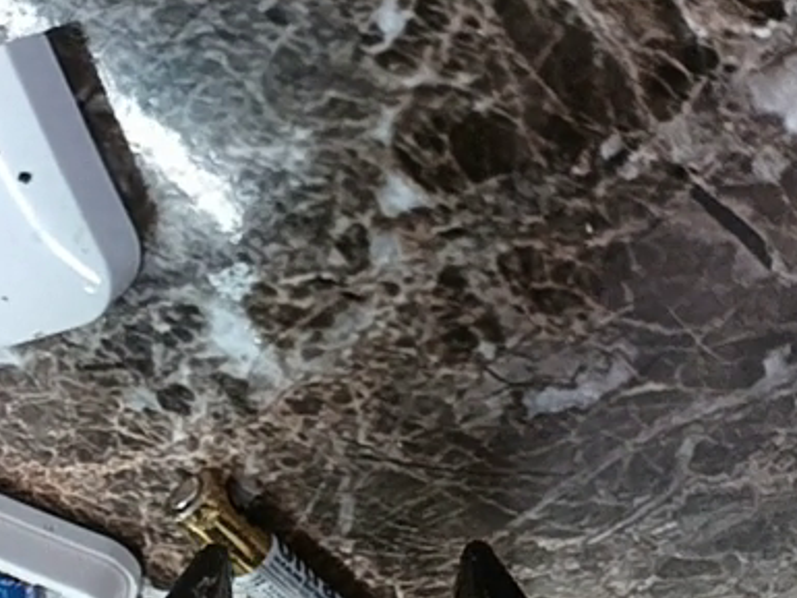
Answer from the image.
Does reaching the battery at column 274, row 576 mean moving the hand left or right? left
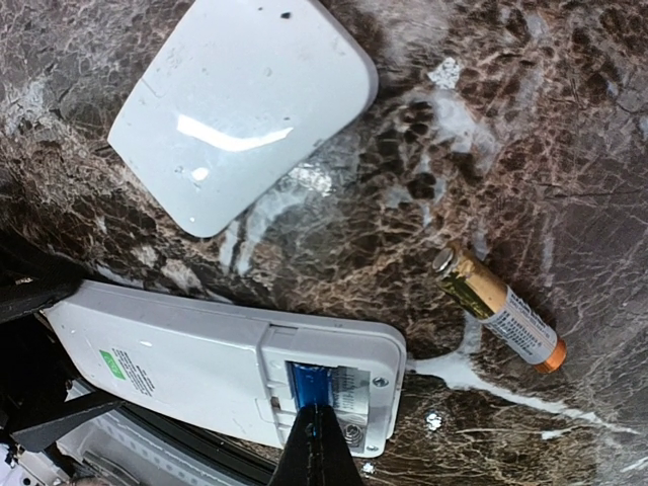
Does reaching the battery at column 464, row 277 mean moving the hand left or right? right
